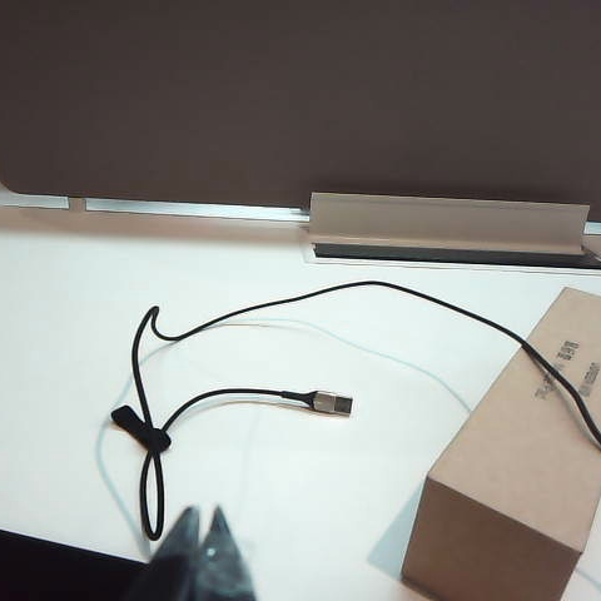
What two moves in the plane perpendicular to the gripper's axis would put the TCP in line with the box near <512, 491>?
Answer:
The gripper should go 120 millimeters right and 117 millimeters down.
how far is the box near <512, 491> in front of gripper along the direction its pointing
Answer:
Roughly 118 millimeters.
